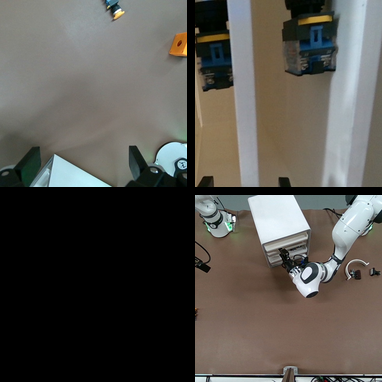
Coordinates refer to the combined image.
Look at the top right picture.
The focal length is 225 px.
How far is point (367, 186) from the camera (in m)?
0.230
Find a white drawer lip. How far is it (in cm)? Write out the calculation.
Location: (245, 114)
Endpoints: (235, 109), (255, 108)
Span in the image = √((255 - 235)² + (109 - 108)²) = 20 px
Actual span ≈ 1.1 cm
Depth = focal length × actual span / span in the image = 225 × 1.1 / 20 = 12.4 cm
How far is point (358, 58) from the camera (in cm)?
12.3
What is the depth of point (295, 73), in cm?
16.2
